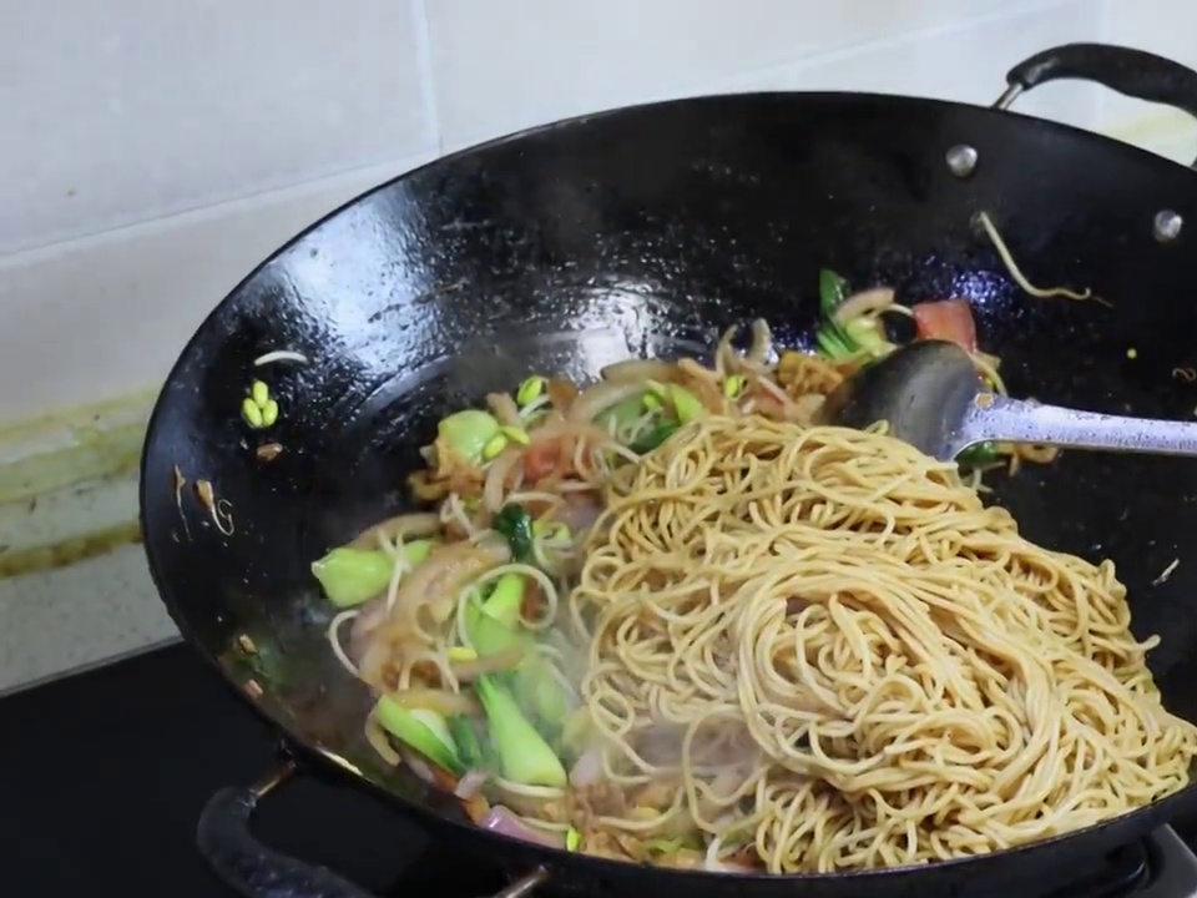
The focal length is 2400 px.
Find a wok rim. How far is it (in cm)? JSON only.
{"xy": [556, 856], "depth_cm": 55.6}
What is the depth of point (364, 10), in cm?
73.5
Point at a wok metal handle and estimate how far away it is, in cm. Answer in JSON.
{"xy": [1134, 84], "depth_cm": 76.7}
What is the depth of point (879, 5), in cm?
82.1
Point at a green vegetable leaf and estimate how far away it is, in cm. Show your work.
Position in the image: (360, 571)
Endpoints: (321, 584), (430, 548)
Size in the image = √((430 - 321)² + (584 - 548)²) = 115 px
True size ≈ 3.4 cm
Depth = focal length · true size / size in the image = 2400 · 3.4 / 115 = 71.0 cm
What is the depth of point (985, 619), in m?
0.685
